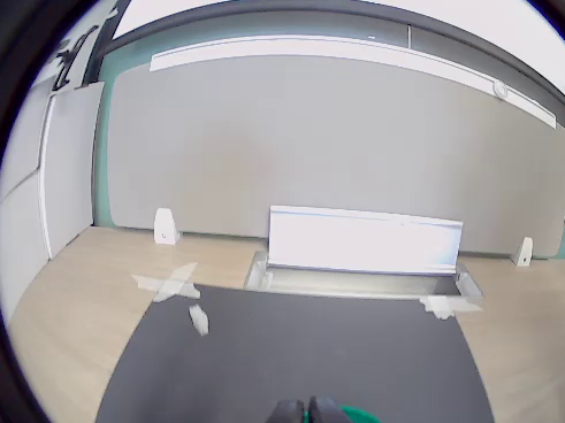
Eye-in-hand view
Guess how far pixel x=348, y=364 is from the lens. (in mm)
288 mm
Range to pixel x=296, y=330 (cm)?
34.1 cm
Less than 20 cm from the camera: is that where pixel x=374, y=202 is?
nope
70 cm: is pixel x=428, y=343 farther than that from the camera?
nope
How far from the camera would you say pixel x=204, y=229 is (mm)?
531 mm
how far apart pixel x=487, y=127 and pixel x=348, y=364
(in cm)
42.6 cm
